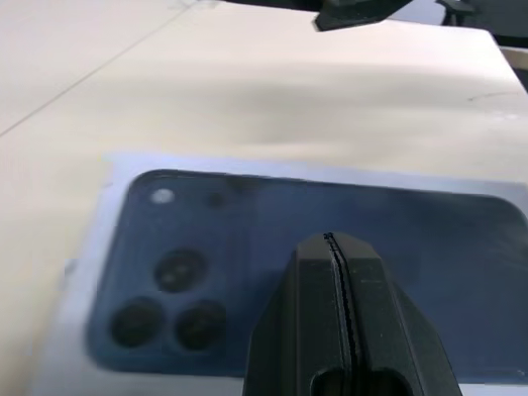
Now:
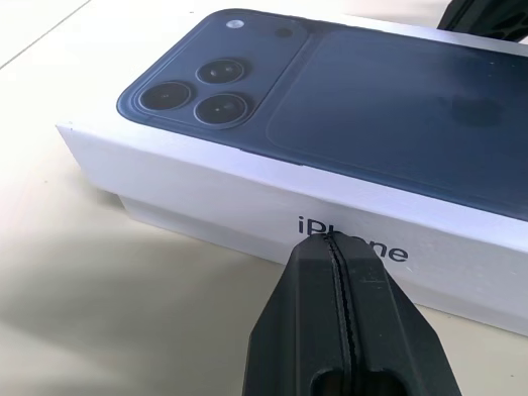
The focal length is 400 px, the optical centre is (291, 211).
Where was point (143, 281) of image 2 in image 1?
hidden
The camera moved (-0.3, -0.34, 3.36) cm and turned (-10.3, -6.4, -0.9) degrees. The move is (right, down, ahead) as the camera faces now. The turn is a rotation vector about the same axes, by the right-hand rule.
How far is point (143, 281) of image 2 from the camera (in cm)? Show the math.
In image 1: hidden, so can't triangulate
Depth by eye: about 12.5 cm
